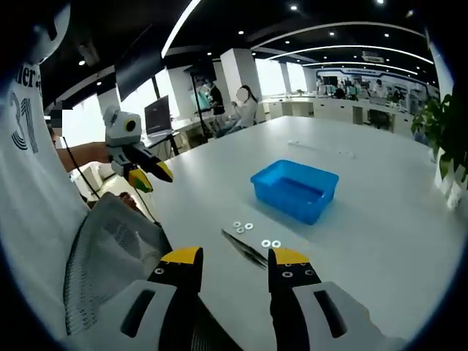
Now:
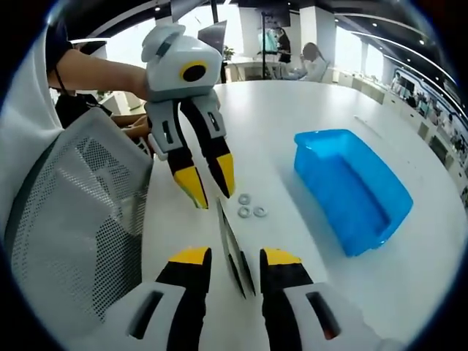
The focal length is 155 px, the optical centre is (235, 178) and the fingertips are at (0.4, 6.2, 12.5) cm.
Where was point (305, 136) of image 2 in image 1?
[257, 176]
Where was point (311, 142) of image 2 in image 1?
[262, 178]
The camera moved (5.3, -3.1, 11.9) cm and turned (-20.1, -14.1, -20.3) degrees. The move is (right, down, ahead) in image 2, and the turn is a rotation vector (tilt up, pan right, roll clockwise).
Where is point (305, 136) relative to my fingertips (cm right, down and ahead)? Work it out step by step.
Same point in image 1: (257, 176)
Lens distortion: small
Corrected for the turn = (257, 176) rotated by (20.1, 14.1, 20.3) degrees = (310, 134)
Shift in x = 310 − 305 = 5 px, too small to triangulate
Estimated depth ≈ 18.8 cm
Right of the camera ≈ 9.4 cm
Down from the camera ≈ -5.7 cm
From the fingertips = (right, down, depth) − fingertips = (9.4, -5.7, 18.8) − (0.4, 6.2, 12.5) = (9.0, -11.9, 6.3) cm
Between the fingers? no
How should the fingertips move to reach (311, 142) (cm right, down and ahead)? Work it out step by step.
Same point in image 1: (262, 178)
Lens distortion: small
Corrected for the turn = (262, 178) rotated by (20.1, 14.1, 20.3) degrees = (315, 138)
Shift in x = 315 − 311 = 4 px, too small to triangulate
Estimated depth ≈ 19.7 cm
Right of the camera ≈ 10.8 cm
Down from the camera ≈ -5.1 cm
From the fingertips = (right, down, depth) − fingertips = (10.8, -5.1, 19.7) − (0.4, 6.2, 12.5) = (10.4, -11.3, 7.2) cm
Between the fingers? no
